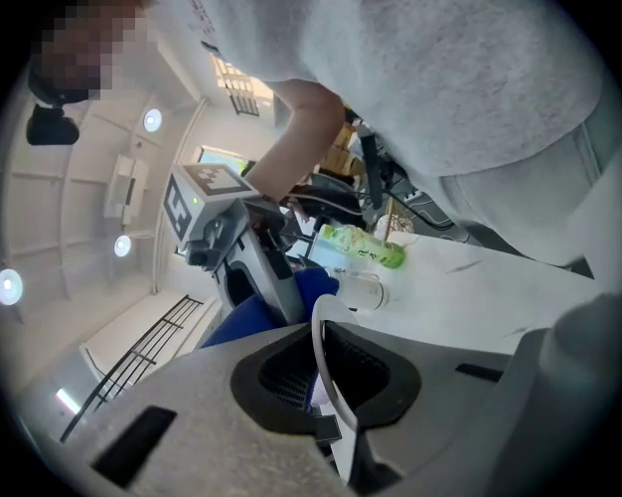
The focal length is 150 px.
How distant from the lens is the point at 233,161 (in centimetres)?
388.4

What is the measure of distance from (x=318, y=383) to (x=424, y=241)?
54.0 cm

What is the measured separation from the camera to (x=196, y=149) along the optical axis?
11.300 feet

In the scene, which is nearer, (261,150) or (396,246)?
(396,246)

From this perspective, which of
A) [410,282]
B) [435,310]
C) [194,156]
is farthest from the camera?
[194,156]

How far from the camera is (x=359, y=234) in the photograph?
30.3 cm

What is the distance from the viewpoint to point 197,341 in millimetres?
2651

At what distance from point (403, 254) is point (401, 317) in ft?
0.490

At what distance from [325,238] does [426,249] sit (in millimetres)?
228

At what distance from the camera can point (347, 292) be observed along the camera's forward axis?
313 millimetres

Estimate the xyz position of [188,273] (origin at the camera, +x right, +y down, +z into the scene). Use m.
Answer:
(-3.925, 0.808, 4.042)

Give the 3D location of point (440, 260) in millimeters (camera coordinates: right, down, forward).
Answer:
(256, 25, 240)

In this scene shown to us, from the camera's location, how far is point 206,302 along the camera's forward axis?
12.807 ft

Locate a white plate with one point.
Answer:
(318, 337)

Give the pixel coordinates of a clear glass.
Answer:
[363, 291]

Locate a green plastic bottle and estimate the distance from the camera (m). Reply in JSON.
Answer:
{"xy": [361, 248], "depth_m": 0.296}

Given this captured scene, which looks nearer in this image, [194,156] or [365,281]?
[365,281]

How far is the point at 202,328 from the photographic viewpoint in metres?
3.043

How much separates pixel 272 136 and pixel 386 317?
16.674 feet

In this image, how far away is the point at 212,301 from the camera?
406.4 centimetres
